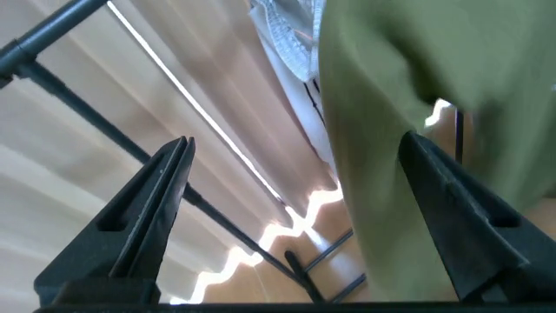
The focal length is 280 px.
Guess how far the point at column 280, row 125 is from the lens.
95.5 centimetres
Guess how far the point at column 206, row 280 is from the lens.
136.9 centimetres
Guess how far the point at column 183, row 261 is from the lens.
119.3 centimetres
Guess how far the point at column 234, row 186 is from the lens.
104.3 centimetres
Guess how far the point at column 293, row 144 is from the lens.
103.6 centimetres
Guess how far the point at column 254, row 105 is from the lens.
86.9 centimetres
